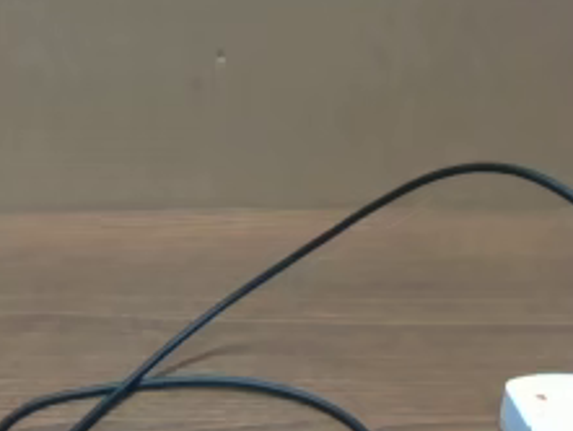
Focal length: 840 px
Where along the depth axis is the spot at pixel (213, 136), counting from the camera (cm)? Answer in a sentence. Seen from the camera, the spot at pixel (213, 136) lies at a depth of 61.8 cm.
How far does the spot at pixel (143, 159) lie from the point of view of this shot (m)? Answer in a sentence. The range from the camera to the spot at pixel (143, 159) is 0.620 m.
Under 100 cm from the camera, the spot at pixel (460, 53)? yep
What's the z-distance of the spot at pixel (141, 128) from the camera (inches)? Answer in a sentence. The camera is separated from the spot at pixel (141, 128) by 24.0 in.
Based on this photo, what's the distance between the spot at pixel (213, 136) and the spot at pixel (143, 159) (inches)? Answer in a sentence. A string stretched from the spot at pixel (213, 136) to the spot at pixel (143, 159) would measure 2.2 in.
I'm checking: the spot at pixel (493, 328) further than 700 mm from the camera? nope
